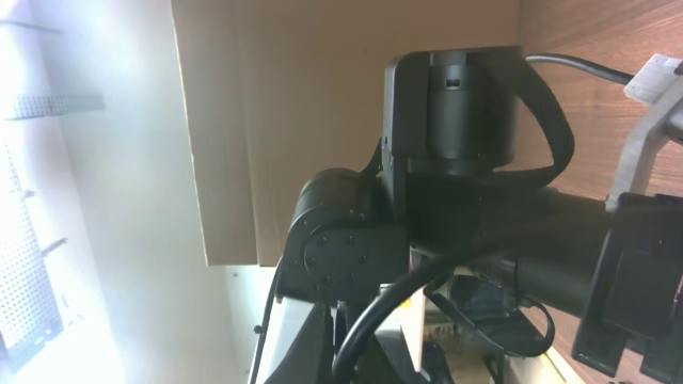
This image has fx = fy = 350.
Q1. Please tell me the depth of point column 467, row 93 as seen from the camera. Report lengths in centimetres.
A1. 16.3

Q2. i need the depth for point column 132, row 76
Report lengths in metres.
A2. 1.971

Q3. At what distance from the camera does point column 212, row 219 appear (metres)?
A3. 0.866

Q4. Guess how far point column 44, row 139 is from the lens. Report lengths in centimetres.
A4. 200.5

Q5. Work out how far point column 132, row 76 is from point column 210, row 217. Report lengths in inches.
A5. 62.2

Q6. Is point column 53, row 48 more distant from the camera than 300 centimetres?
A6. no

